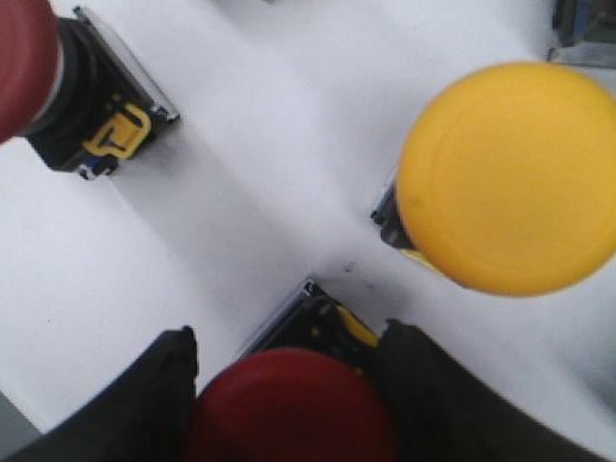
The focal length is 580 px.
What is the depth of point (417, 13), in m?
0.166
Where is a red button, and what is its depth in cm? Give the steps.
Pixel: (290, 447)
Edges: (185, 447), (396, 447)
Size in pixels = 396 - 185 = 211 px
Physical size ≈ 3.7 cm
Distance = focal length * physical size / size in pixels = 580 * 3.7 / 211 = 10.2 cm
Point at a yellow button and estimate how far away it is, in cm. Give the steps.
Pixel: (521, 182)
Edges: (520, 63), (520, 294)
Size in pixels = 294 - 63 = 231 px
Physical size ≈ 3.7 cm
Distance = focal length * physical size / size in pixels = 580 * 3.7 / 231 = 9.3 cm
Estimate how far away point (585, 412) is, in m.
0.168
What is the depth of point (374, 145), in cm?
17.0
